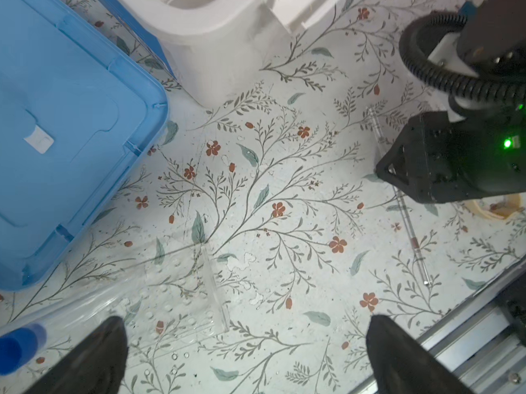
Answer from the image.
To end up at the blue lid seen at (x=24, y=114), should the white bin seen at (x=218, y=24) be nudged left or right?
Answer:
Left.
Is the white bin seen at (x=218, y=24) supposed to come closer to the camera or go farther from the camera to get to the blue lid seen at (x=24, y=114)?
Answer:
Farther.
